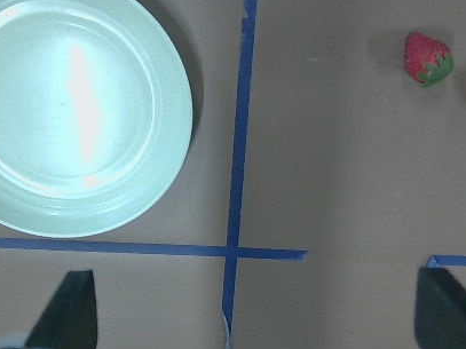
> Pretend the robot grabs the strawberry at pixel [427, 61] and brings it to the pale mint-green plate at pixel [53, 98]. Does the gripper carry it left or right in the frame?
left
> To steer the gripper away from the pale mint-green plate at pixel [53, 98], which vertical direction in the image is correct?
down
